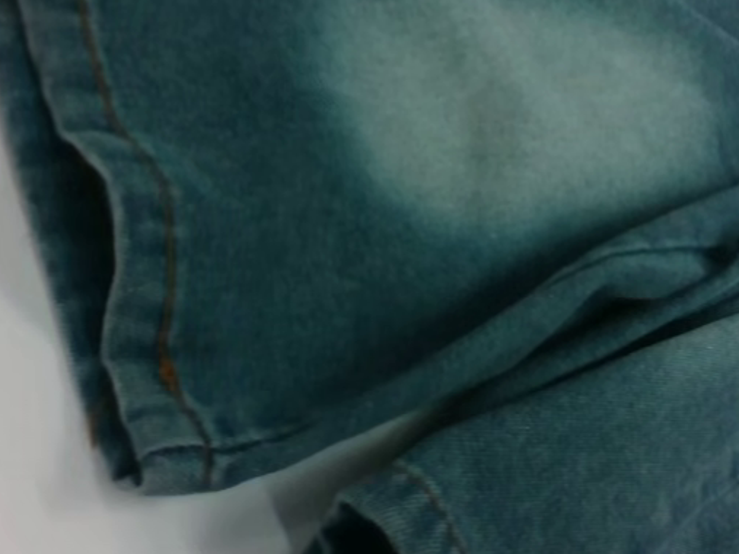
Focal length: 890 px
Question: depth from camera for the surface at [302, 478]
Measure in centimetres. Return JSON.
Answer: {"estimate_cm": 21.9}

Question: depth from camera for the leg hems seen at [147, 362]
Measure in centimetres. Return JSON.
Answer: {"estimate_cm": 20.5}

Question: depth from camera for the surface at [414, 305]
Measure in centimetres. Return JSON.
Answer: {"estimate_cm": 25.3}

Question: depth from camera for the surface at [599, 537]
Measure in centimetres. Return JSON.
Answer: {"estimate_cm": 23.9}

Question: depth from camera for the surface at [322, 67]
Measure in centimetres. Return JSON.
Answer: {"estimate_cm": 26.8}

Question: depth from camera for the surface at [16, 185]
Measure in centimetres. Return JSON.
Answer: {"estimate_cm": 21.0}

